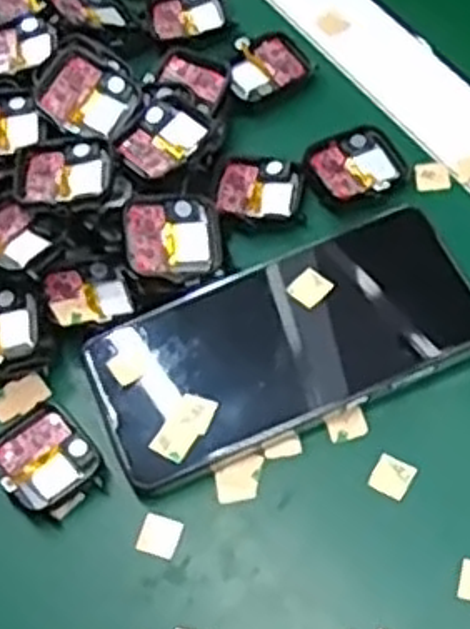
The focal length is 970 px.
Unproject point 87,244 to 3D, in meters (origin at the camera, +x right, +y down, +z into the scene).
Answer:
(-0.065, -0.031, 0.441)

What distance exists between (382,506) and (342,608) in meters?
0.044

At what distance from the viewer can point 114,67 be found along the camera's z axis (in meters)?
0.477

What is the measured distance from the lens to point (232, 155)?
47.1 centimetres

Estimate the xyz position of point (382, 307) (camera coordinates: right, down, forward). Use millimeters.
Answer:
(62, -3, 410)

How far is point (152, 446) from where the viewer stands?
1.292ft

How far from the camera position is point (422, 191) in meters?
0.454

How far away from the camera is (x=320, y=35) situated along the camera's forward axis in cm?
51.3

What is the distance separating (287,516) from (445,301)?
0.112 metres

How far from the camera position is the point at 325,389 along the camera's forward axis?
39.8 cm

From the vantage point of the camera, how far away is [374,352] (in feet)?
1.323

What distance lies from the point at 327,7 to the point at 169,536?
0.301m

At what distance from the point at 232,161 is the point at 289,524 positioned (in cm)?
18.0

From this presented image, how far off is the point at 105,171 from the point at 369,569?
0.676 ft

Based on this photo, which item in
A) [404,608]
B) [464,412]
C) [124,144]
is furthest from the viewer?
[124,144]

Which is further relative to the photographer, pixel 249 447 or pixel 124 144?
pixel 124 144

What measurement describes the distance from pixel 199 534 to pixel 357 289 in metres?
0.123

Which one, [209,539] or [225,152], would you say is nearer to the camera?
[209,539]

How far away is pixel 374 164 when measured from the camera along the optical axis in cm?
46.0

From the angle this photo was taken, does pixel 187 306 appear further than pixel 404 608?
Yes

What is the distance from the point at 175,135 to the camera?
1.472 feet

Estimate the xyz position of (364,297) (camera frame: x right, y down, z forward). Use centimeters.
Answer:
(5.5, -0.7, 41.4)

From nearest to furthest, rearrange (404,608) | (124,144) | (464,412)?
(404,608), (464,412), (124,144)
